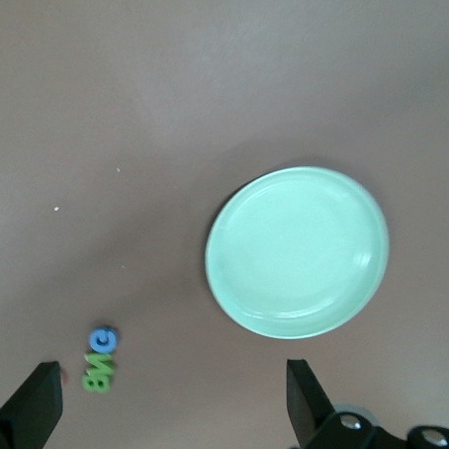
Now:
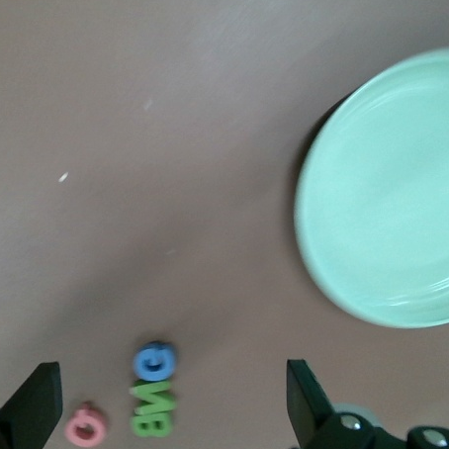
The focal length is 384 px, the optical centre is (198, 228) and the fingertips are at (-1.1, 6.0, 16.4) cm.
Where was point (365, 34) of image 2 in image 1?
[267, 144]
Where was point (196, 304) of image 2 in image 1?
[135, 302]
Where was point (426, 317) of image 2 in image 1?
[288, 333]
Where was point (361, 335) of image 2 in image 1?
[246, 338]
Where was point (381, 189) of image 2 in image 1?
[265, 239]
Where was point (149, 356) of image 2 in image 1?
[101, 335]
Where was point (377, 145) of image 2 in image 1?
[267, 213]
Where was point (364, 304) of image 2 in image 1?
[247, 317]
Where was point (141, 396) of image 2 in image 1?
[92, 361]
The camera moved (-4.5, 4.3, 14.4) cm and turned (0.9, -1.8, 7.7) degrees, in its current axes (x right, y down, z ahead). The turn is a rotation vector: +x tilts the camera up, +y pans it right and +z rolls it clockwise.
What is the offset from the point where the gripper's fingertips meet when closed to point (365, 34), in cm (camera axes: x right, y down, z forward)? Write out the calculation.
In image 1: (267, 144)
Lens distortion: small
With the camera's turn undone = (267, 144) rotated by (-0.9, 1.8, -7.7) degrees = (268, 141)
Parallax in y = 141 - 34 = 107 px
Pixels from centre = 141 - 228 = -87 px
Depth = (focal length × move down - pixels from centre × move ahead) / parallax = (384 × 4.3 - (-87) × 14.4) / 107 = (1651.2 - (-1252.8)) / 107 = 2904 / 107 = 27.1 cm
Right of the camera ≈ 11.9 cm
Down from the camera ≈ -13.9 cm
From the fingertips = (right, down, depth) - fingertips = (11.9, -13.9, 27.1) - (-1.1, 6.0, 16.4) = (13.0, -19.9, 10.7) cm
Between the fingers? no
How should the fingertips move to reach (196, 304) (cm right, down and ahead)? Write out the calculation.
In image 1: (135, 302)
Lens distortion: small
With the camera's turn undone = (135, 302) rotated by (-0.9, 1.8, -7.7) degrees = (158, 315)
Parallax in x = 158 - 196 = -38 px
Pixels from centre = 158 - 198 = -40 px
Depth = (focal length × move right - pixels from centre × move ahead) / parallax = (384 × (-4.5) - (-40) × 14.4) / (-38) = (-1728 - (-576)) / (-38) = -1152 / (-38) = 30.3 cm
Right of the camera = (x - centre x) × depth / focal length = (196 - 198) × 30.3 / 384 = -0.2 cm
Down from the camera = (y - centre y) × depth / focal length = (304 - 228) × 30.3 / 384 = 6.0 cm
From the fingertips = (right, down, depth) - fingertips = (-0.2, 6.0, 30.3) - (-1.1, 6.0, 16.4) = (0.9, 0.0, 13.9) cm
Between the fingers? no
